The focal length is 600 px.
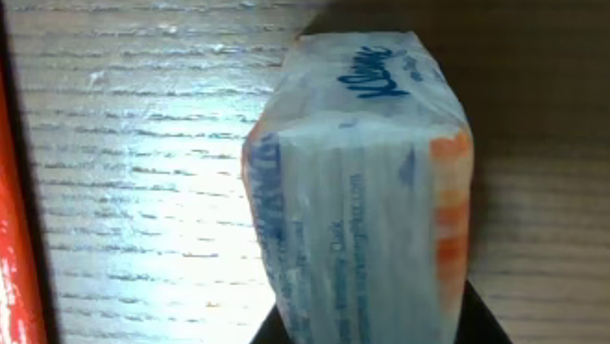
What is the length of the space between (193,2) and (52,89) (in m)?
0.03

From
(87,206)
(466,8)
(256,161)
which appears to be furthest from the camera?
(87,206)

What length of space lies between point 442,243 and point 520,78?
5.1 cm

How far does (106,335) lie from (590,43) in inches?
4.66

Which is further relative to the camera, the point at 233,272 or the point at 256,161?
the point at 233,272

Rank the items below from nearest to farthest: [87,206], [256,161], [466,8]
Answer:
[256,161] < [466,8] < [87,206]

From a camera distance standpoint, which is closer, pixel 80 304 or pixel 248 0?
pixel 248 0

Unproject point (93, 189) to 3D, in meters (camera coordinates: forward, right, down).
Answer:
(0.127, -0.042, 0.003)

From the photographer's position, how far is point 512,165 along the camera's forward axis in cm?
11.4

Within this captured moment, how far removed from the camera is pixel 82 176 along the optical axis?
126 mm

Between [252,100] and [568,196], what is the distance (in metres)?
0.07

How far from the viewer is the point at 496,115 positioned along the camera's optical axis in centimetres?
11.0

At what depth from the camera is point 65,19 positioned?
0.11 meters

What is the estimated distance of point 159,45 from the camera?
113mm

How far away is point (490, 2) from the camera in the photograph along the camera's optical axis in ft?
0.34

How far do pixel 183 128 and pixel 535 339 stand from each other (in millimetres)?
86

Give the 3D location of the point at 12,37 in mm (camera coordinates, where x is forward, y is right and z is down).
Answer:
(116, -55, -25)

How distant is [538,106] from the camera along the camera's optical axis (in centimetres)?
10.8

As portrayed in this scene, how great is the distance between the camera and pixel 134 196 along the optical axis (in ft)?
0.42

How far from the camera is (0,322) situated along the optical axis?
132 mm

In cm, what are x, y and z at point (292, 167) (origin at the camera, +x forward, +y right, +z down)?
(6.7, -0.1, -0.1)

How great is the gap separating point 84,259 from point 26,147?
0.087 feet
